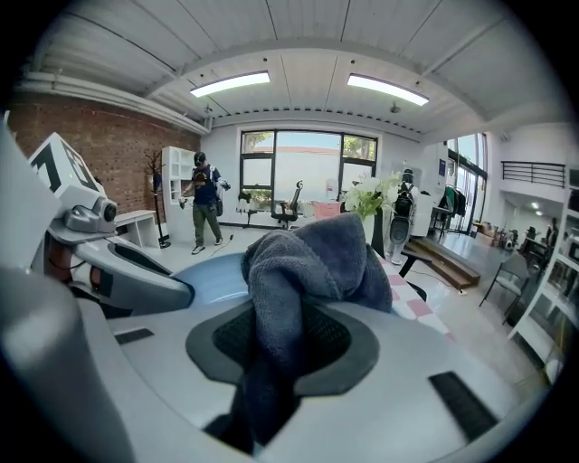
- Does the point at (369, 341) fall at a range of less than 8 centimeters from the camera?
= yes
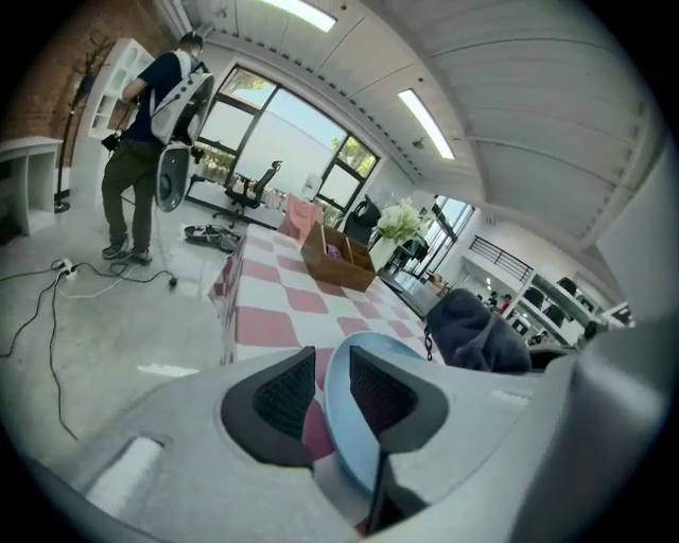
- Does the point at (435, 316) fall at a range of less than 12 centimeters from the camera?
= no
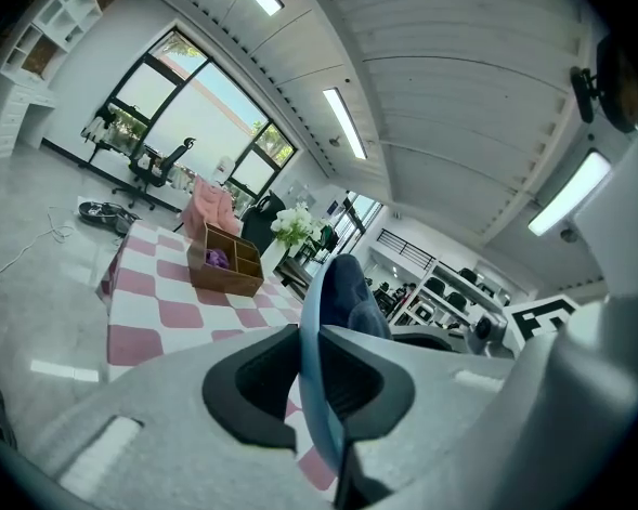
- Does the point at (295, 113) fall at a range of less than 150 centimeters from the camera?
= no
